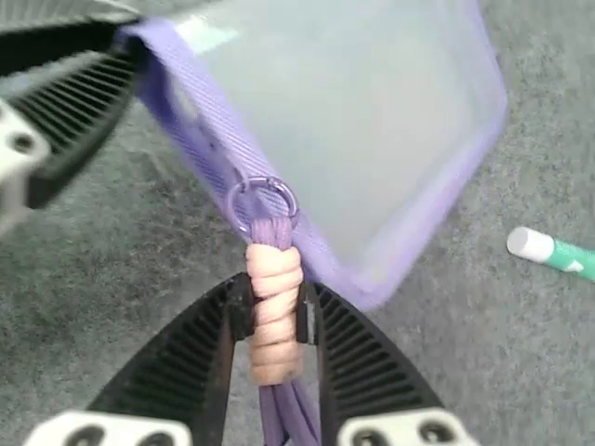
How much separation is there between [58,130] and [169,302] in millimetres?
151

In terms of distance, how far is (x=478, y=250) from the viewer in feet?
0.924

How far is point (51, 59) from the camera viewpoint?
13.3cm

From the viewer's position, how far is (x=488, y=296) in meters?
0.286

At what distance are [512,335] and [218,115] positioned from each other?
0.839 feet

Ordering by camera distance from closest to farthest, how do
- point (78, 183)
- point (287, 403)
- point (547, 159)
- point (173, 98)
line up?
point (287, 403) → point (173, 98) → point (78, 183) → point (547, 159)

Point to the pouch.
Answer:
(353, 111)

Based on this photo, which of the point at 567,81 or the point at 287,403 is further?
the point at 567,81

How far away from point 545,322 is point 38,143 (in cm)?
31.5

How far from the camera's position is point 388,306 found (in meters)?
0.274

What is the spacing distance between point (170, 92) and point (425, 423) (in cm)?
12.9

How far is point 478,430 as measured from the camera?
0.294m

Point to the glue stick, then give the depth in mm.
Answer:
[553, 252], 283 mm

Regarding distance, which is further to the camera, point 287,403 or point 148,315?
point 148,315

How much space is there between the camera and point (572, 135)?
0.938ft

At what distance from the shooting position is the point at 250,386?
262 mm

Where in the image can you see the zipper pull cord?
[271,289]

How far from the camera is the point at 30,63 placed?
129 mm

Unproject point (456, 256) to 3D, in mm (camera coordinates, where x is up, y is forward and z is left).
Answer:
(-22, 279, -100)

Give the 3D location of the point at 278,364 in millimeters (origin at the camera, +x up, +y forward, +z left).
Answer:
(-42, 125, 8)
